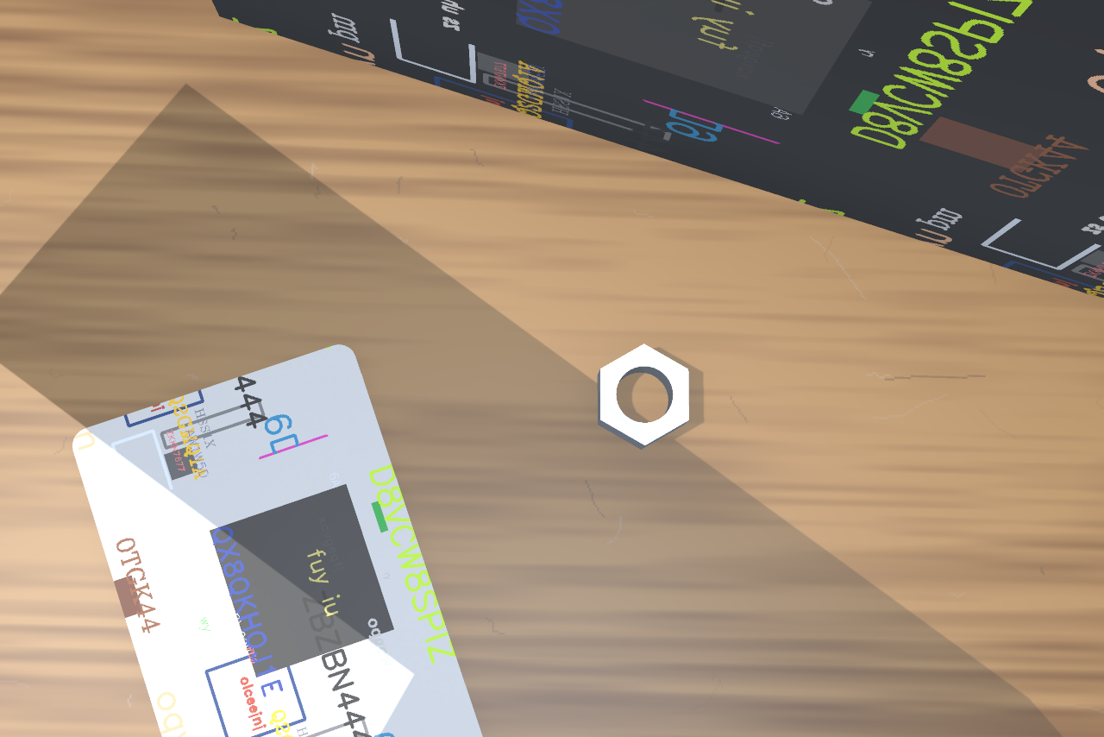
Can you tell how far the nut at 656,368 is from the camera? [inches] Format: JSON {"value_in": 12.1}
Let me check the distance from point 867,8 to the nut at 656,368. [inches] Format: JSON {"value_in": 3.9}
Does point 913,217 lie beyond 20 inches of the camera? Format: JSON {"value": false}
Determine the distance from point 819,173 to point 222,696. [inches] Format: JSON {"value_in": 5.6}
Please tell me the depth of point 222,696 as seen from the camera. [inches] Format: JSON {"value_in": 11.9}
If I'm looking through this camera, how far away is point 766,118? [inches] Format: JSON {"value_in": 11.0}
